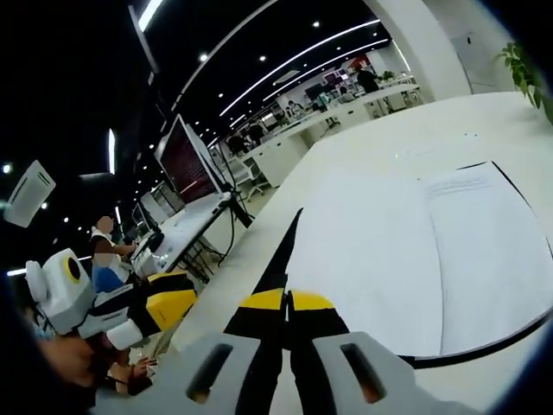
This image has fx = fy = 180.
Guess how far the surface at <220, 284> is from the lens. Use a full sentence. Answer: From the viewpoint of this photo, the surface at <220, 284> is 383 millimetres away.
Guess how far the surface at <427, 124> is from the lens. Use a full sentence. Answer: From the viewpoint of this photo, the surface at <427, 124> is 441 millimetres away.
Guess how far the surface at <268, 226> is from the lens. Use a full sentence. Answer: From the viewpoint of this photo, the surface at <268, 226> is 490 millimetres away.
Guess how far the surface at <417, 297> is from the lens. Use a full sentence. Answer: From the viewpoint of this photo, the surface at <417, 297> is 136 millimetres away.
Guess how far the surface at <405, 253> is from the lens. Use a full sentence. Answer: From the viewpoint of this photo, the surface at <405, 253> is 190 millimetres away.
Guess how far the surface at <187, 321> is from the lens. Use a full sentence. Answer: From the viewpoint of this photo, the surface at <187, 321> is 327 millimetres away.
